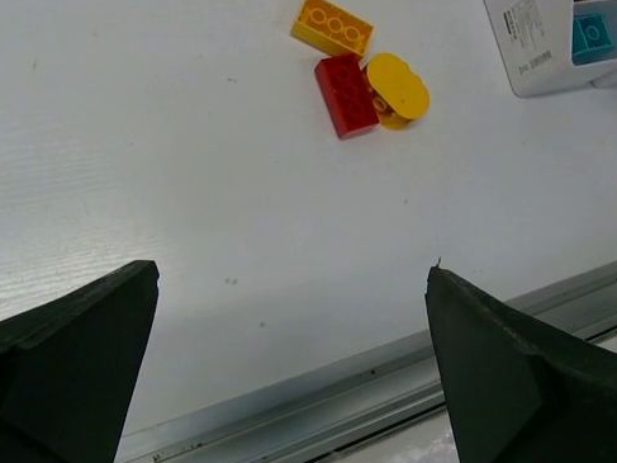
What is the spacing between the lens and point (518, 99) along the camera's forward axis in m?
0.482

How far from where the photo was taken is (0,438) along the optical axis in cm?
7.6

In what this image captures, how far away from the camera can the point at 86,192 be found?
353 millimetres

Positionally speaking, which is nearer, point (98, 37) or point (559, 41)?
point (98, 37)

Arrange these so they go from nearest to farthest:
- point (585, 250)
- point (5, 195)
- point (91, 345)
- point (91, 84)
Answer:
point (91, 345)
point (5, 195)
point (91, 84)
point (585, 250)

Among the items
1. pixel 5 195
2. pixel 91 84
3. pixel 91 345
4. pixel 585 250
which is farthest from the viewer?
pixel 585 250

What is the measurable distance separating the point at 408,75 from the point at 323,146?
0.304 ft

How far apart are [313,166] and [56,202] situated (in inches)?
7.62

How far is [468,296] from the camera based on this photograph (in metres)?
0.115

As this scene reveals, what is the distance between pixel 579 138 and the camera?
1.636 ft

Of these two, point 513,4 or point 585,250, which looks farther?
point 585,250

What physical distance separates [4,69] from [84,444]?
0.337 meters

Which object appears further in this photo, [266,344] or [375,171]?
[375,171]

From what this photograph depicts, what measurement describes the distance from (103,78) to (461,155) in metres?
0.309

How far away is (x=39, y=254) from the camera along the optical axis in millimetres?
339

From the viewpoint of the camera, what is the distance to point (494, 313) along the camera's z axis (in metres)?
0.103

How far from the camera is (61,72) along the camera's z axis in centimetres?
35.9

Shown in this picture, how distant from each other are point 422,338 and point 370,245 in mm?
90

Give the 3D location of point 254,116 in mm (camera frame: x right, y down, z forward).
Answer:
(-44, -93, 398)

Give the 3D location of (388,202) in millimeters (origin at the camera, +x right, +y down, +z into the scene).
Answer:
(68, -25, 424)

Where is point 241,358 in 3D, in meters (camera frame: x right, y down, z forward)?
(-0.050, 0.094, 0.371)

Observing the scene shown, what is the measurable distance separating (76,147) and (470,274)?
1.102ft

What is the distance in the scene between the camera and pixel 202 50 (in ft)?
1.288
